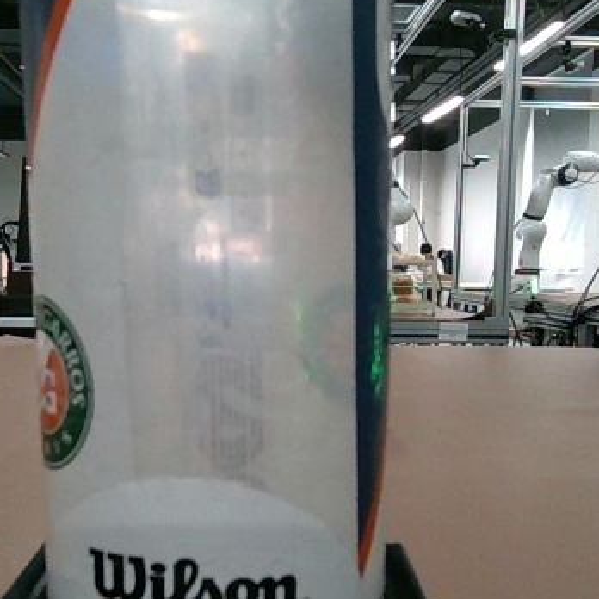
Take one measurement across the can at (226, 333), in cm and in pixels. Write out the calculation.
Real span ≈ 6.1 cm
Edge pixels: (38, 333), (386, 333)
Apparent span = 386 - 38 = 348 px
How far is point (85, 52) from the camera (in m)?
0.104
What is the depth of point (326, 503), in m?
0.112
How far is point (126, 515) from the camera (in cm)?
11.0
